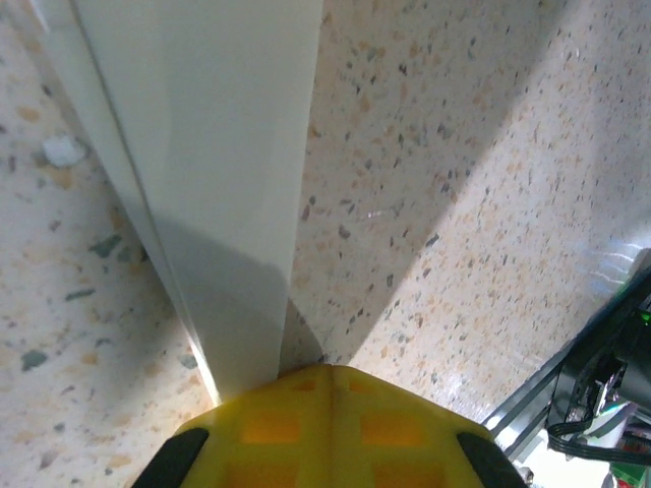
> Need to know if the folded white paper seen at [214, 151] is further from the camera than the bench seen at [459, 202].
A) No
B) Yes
A
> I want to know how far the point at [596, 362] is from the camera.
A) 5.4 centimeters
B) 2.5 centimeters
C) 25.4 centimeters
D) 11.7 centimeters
C
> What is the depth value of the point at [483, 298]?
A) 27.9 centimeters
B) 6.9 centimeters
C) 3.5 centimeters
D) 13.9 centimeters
D
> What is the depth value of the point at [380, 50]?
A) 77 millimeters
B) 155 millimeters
A
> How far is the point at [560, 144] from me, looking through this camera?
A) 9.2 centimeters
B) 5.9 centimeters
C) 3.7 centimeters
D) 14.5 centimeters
D
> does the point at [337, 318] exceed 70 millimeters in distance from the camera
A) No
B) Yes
B
